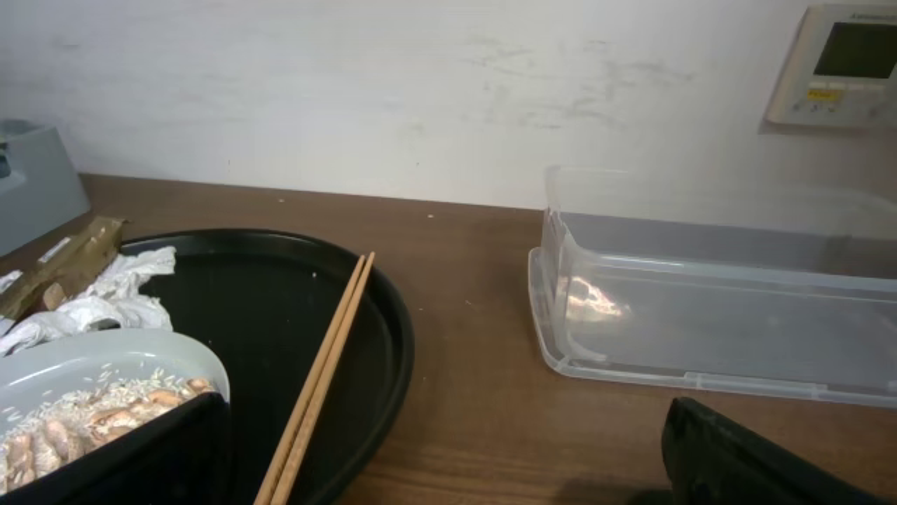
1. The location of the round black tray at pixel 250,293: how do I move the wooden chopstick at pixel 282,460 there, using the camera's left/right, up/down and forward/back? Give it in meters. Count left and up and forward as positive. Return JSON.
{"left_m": 0.085, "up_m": 0.081, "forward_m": 0.155}
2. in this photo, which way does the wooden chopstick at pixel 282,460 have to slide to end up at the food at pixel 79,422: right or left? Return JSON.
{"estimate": "left"}
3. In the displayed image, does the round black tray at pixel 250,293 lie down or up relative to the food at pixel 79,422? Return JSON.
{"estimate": "up"}
